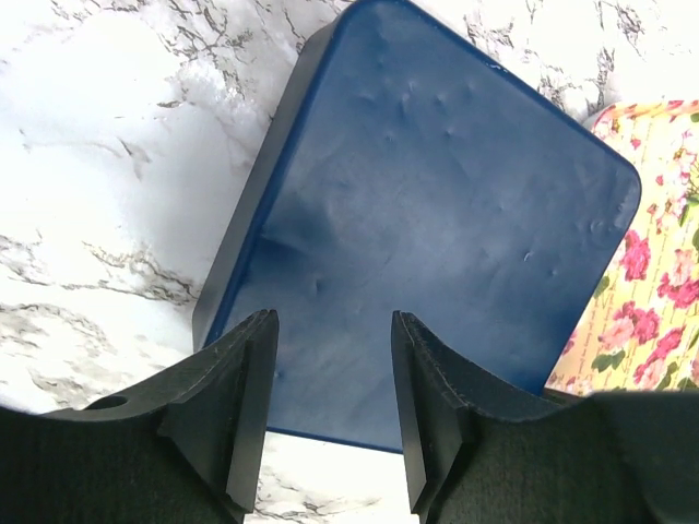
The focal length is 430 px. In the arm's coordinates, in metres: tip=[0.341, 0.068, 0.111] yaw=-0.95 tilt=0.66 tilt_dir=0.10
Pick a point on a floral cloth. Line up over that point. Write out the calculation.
Floral cloth: at (635, 338)
Going straight down, the gripper lands at: (311, 293)
Error right in the picture ≈ 0.300 m
Error up in the picture ≈ -0.108 m
Picture right, in the arm's axes = (cos(yaw), sin(yaw)) = (cos(-0.95), sin(-0.95)) = (0.582, -0.813)
Picture up, in the arm's axes = (-sin(yaw), cos(yaw)) = (0.813, 0.582)
Move = error right × picture right + error up × picture up = 0.300 × (0.582, -0.813) + (-0.108) × (0.813, 0.582) = (0.087, -0.307) m
Goal = tip + move = (0.341, 0.068) + (0.087, -0.307) = (0.428, -0.239) m
Distance to move = √(0.087² + (-0.307)²) = 0.319 m
Lined up to begin with (within 0.02 m)? 0.319 ≥ 0.02, so no
